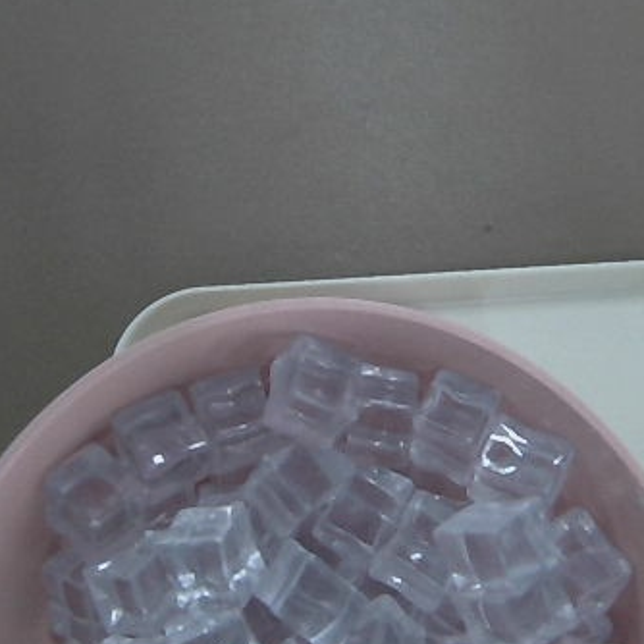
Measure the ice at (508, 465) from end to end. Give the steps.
Actual span ~ 2.4 cm
Endpoints: (478, 454), (561, 485)
Apparent span = sqrt((561 - 478)**2 + (485 - 454)**2) = 89 px
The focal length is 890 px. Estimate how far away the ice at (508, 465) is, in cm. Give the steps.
Distance from the camera = focal length * actual span / apparent span = 890 * 2.4 / 89 = 24.0 cm
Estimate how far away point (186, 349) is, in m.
0.251
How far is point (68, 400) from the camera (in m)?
0.239
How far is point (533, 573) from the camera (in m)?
0.241
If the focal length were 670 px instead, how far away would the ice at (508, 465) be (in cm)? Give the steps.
Distance from the camera = focal length * actual span / apparent span = 670 * 2.4 / 89 = 18.1 cm
